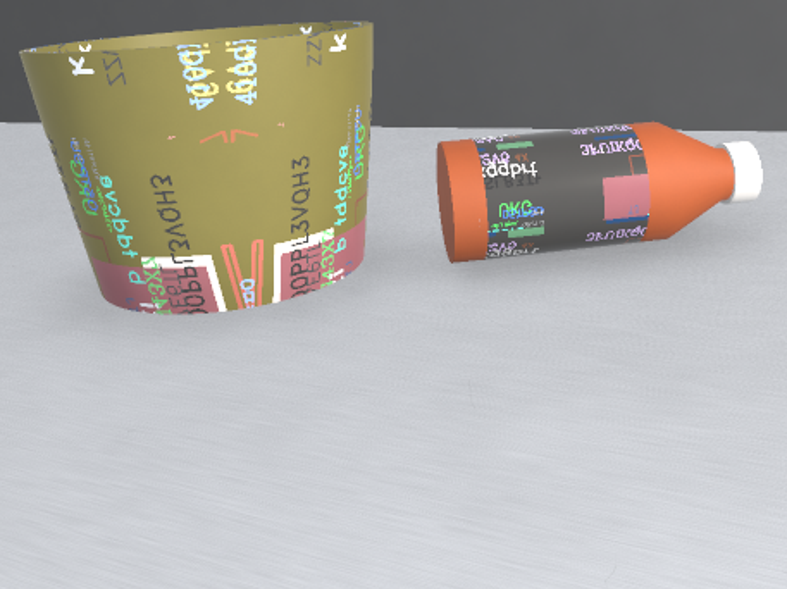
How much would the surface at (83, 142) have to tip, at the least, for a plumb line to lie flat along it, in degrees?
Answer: 8°
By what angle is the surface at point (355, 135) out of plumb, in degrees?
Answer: 8°
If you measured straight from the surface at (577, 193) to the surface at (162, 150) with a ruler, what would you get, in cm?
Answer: 18 centimetres
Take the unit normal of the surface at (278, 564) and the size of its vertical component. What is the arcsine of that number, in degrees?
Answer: 90°
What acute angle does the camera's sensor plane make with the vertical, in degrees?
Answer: 20°
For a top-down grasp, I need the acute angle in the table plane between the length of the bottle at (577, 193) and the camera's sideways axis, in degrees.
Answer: 5°
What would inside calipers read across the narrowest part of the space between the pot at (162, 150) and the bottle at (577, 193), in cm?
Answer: 3 centimetres
